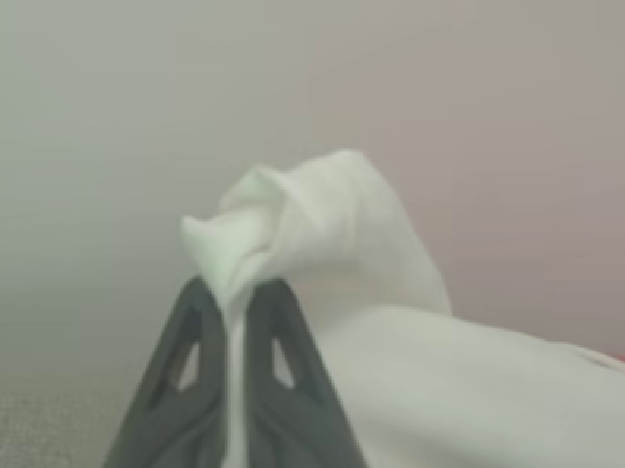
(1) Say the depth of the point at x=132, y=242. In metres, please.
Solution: Close to 0.366 m.
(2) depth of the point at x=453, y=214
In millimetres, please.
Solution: The point at x=453, y=214 sits about 380 mm away.
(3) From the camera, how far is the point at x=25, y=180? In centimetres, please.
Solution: Depth: 34.2 cm.
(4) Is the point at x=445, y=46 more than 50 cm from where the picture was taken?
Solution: no
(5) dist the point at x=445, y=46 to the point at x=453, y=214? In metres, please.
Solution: Around 0.090 m.
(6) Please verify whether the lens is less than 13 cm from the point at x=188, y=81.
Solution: no
